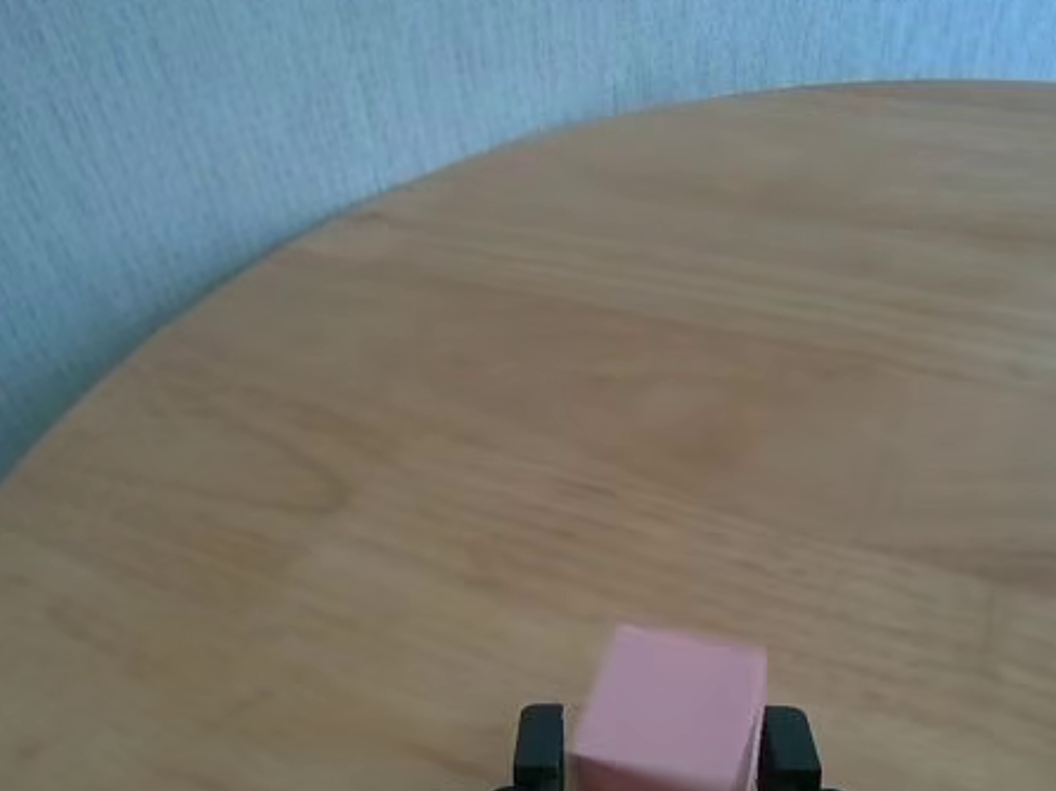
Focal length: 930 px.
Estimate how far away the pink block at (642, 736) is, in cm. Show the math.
True size ~ 3.1 cm
Edge pixels: (579, 725), (754, 756)
Apparent size = sqrt((754 - 579)**2 + (756 - 725)**2) = 178 px
Depth = focal length * true size / apparent size = 930 * 3.1 / 178 = 16.2 cm
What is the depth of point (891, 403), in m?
0.27
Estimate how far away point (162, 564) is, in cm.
24.4
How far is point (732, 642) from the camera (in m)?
0.21
